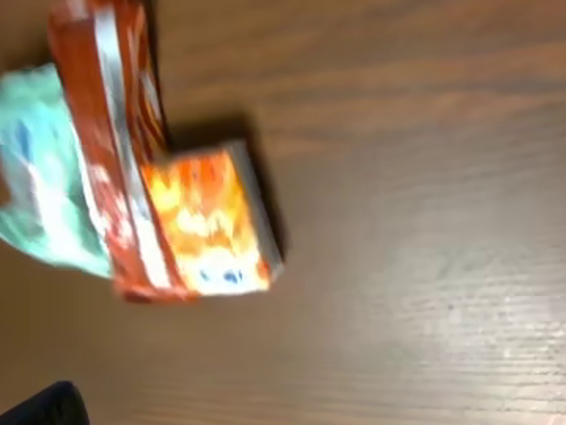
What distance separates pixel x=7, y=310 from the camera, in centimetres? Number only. 40.2
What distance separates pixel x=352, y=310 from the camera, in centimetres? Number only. 27.7
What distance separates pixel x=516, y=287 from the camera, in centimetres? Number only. 23.5
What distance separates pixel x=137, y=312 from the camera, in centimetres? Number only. 34.6
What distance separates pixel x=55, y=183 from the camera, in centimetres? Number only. 27.5
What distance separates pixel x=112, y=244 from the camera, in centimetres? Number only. 28.3
